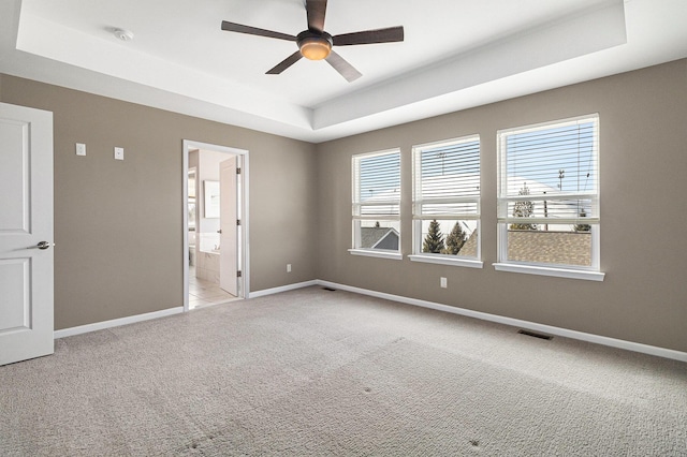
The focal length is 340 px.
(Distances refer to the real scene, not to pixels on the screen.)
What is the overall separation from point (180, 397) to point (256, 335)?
1.21 m

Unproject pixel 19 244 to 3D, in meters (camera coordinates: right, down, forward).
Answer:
(-2.72, 0.13, 2.83)

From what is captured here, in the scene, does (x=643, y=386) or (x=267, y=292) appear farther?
(x=267, y=292)

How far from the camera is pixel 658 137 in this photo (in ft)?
9.44

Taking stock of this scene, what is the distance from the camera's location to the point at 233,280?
512cm

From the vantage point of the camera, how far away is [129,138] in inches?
149

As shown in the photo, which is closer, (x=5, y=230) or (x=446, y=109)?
(x=5, y=230)

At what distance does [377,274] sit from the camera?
5.06 meters

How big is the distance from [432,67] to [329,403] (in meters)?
3.37

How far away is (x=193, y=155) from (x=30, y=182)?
15.1 feet

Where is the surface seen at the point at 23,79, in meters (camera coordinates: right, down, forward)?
(-2.98, -1.38, 3.13)

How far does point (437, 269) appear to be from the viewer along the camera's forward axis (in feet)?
14.3

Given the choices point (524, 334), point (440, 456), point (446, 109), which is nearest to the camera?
point (440, 456)

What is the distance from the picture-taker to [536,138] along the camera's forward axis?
3586 millimetres

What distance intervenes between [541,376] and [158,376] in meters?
2.91

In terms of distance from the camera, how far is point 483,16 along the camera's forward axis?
2.74 m

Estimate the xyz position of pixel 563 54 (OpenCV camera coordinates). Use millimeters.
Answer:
(1820, -1446, 2793)

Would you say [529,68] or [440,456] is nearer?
[440,456]

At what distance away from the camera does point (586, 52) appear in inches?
105

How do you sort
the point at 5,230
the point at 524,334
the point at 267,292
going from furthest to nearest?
the point at 267,292 → the point at 524,334 → the point at 5,230

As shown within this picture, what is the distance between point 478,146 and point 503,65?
1054 millimetres

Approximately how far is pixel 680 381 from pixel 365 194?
391cm

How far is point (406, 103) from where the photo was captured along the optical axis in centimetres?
387
